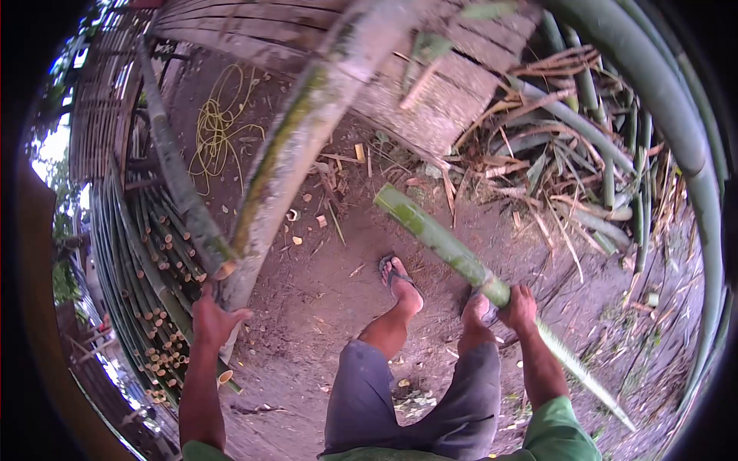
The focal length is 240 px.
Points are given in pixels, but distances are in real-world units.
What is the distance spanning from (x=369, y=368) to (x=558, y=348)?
0.581 metres

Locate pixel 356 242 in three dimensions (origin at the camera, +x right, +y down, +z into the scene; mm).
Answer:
(-78, 45, 930)

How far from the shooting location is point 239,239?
10.60 inches

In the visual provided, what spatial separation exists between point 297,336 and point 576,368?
4.189 feet

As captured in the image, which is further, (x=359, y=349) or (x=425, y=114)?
(x=359, y=349)

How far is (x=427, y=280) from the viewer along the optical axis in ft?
2.857

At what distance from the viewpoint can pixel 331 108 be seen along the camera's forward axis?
19.5cm

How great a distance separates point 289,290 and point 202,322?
802 mm

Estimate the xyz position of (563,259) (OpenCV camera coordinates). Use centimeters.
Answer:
(68.7, 10.5, 66.0)

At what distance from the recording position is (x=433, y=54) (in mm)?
178

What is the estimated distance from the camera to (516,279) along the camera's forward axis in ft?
2.463

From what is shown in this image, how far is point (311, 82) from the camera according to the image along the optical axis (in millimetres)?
176

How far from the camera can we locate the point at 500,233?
0.729m

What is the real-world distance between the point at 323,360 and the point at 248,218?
3.547 ft

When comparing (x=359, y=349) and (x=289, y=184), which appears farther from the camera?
(x=359, y=349)

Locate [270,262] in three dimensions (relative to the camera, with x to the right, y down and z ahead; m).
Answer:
(-0.514, 0.153, 1.070)

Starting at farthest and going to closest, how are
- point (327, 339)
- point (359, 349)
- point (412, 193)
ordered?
1. point (327, 339)
2. point (412, 193)
3. point (359, 349)

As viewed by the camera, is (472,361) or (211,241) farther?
(472,361)

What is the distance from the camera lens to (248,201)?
0.790 ft

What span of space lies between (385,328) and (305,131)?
1.881 ft

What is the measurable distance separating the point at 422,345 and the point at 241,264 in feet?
2.956

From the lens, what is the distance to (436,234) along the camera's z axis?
500mm

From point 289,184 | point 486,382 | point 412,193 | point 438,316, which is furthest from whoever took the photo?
point 438,316
